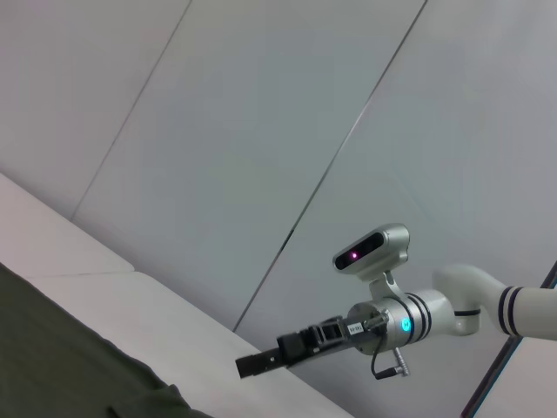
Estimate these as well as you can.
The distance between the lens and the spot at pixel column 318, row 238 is 0.88 m.
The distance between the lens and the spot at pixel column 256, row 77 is 0.91 m.
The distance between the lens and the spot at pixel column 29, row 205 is 0.94 m.
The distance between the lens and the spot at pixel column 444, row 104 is 0.84 m.
